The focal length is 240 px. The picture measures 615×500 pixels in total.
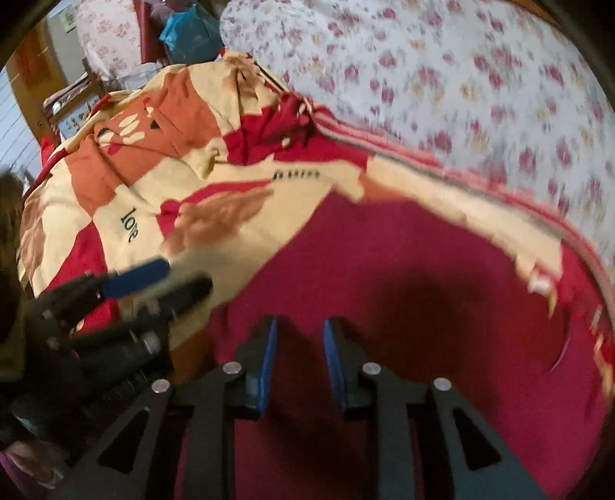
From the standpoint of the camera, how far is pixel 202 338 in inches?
5.53

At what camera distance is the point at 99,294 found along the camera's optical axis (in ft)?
0.41

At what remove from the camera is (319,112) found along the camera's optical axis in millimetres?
277

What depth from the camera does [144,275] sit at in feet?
0.48

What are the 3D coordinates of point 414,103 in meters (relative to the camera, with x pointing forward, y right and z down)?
(0.215, 0.146, -0.198)

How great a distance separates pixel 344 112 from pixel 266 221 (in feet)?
0.73

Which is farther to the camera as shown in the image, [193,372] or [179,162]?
[179,162]

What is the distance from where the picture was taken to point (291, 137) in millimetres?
295

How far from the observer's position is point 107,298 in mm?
123

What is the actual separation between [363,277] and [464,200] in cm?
17.2

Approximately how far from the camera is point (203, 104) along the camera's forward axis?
0.29 metres

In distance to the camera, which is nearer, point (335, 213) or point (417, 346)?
point (417, 346)

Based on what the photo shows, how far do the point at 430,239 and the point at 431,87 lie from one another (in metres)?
0.21

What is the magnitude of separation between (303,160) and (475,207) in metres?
0.21

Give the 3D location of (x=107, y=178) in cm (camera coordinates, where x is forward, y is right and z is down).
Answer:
(23.0, -26.1, -11.6)

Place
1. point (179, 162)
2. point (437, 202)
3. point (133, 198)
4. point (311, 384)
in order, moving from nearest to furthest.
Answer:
point (311, 384), point (437, 202), point (133, 198), point (179, 162)

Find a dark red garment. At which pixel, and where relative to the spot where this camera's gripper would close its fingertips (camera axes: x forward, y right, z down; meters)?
[384,269], offset (0.010, 0.053, -0.033)

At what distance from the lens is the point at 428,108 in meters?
0.21

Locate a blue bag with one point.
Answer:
[188,34]
